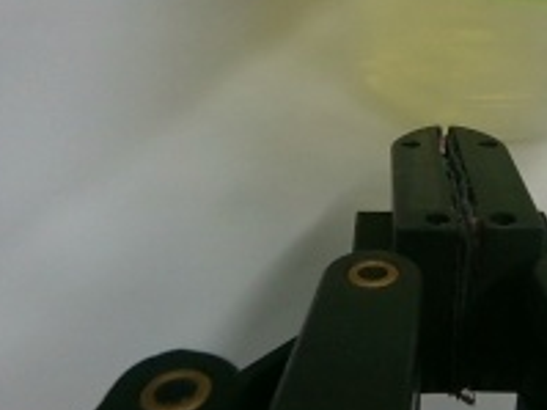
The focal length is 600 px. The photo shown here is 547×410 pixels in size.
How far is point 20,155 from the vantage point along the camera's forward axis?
14.0cm

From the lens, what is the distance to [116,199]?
133mm

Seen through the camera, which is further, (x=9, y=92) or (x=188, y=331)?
(x=9, y=92)

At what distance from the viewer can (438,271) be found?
7.5 centimetres

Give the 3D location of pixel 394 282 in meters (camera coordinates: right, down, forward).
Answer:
(0.014, 0.009, 0.068)

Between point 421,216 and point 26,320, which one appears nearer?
point 421,216

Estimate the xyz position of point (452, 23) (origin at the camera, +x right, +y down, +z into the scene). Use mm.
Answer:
(47, -48, 151)

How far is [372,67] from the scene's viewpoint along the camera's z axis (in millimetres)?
142

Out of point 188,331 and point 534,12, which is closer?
point 188,331

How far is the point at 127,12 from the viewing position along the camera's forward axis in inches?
6.25

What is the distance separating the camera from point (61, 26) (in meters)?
0.16

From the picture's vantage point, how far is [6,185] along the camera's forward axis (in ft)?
0.45

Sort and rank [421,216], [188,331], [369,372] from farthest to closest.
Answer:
[188,331]
[421,216]
[369,372]

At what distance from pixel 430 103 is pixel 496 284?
70 mm

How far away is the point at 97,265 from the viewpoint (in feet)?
0.41

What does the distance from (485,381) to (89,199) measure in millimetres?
90

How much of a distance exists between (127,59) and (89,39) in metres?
0.01

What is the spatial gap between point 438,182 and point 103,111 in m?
0.09

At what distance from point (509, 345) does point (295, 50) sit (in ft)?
0.32

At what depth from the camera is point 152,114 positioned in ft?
0.47

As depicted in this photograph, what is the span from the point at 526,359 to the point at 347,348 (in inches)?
1.10

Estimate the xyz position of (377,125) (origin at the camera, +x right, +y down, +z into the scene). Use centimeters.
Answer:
(2.4, -1.8, 13.3)

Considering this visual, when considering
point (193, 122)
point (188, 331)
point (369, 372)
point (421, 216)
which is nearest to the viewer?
point (369, 372)
